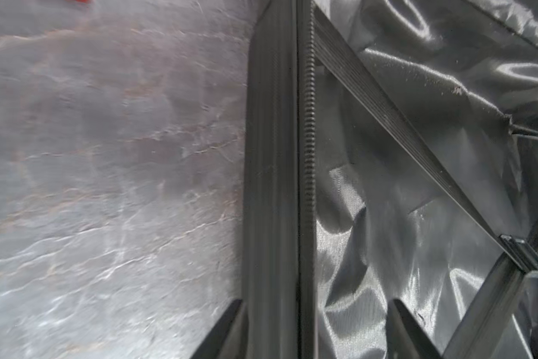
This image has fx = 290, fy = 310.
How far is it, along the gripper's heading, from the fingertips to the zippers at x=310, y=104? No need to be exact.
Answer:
4 centimeters.
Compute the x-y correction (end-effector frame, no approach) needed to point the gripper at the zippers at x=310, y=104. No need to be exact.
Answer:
0 centimeters left / 6 centimeters up.
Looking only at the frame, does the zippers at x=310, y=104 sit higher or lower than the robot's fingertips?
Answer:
Higher.
